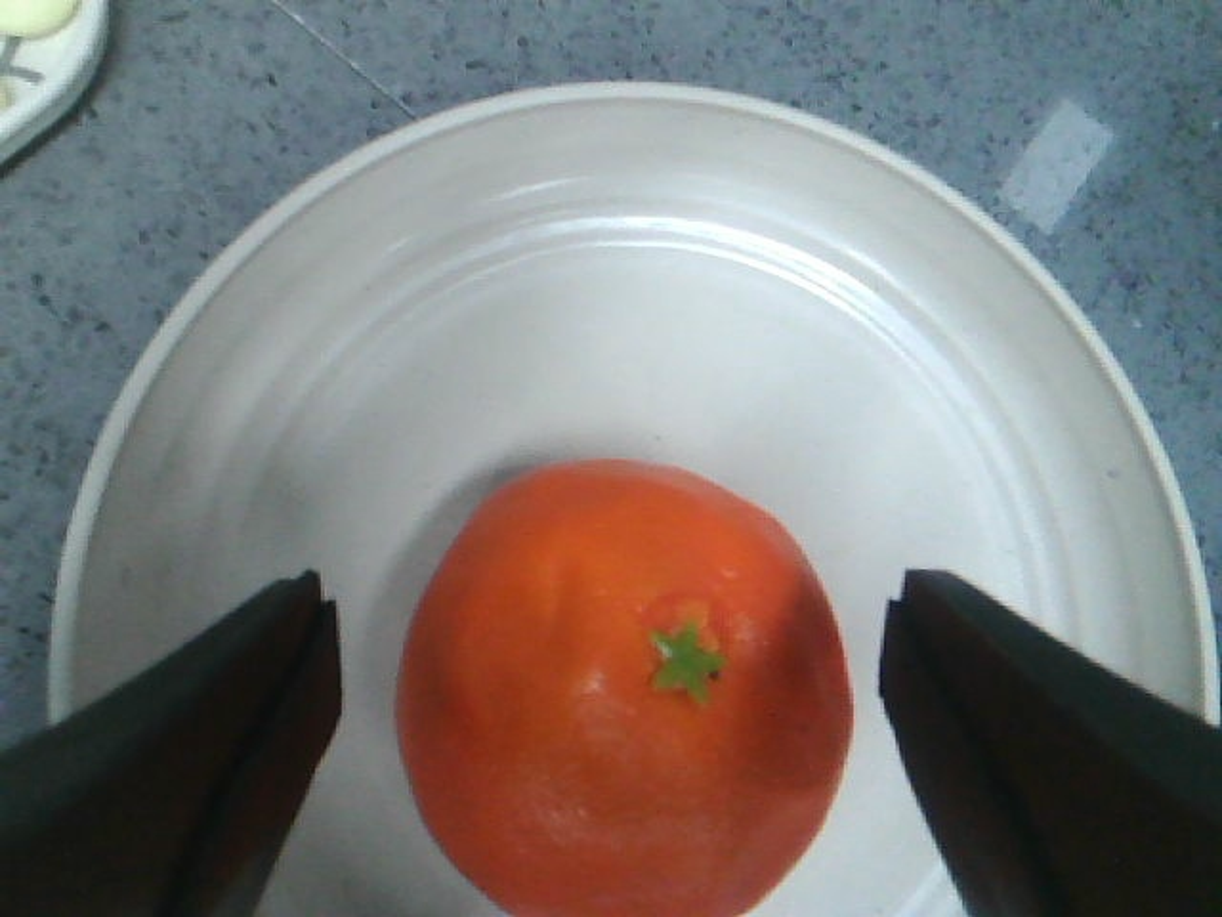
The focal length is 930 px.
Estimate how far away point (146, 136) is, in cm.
18.9
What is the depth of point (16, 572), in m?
0.17
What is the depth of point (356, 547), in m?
0.18
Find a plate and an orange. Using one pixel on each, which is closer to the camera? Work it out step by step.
Plate: at (631, 249), depth ≈ 20.0 cm
Orange: at (627, 684), depth ≈ 12.1 cm
Depths: 12.1 < 20.0
Closer to the camera: orange
